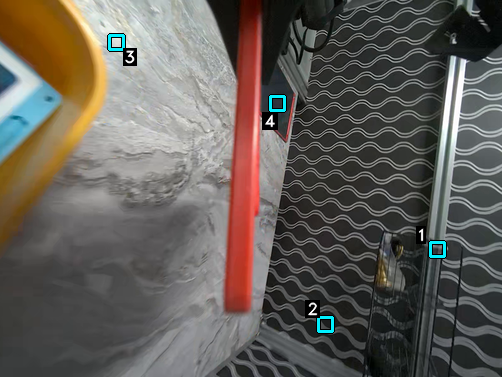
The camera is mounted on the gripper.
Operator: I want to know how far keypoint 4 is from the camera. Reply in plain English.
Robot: Close to 56.8 centimeters.
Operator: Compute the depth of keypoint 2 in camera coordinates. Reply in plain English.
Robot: Approximately 59.5 centimeters.
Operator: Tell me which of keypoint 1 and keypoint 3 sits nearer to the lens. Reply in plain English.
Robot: It looks like keypoint 3 is nearer.
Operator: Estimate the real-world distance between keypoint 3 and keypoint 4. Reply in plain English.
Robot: Somewhere around 40.4 centimeters.
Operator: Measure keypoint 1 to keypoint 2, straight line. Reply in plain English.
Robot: About 33.6 centimeters.
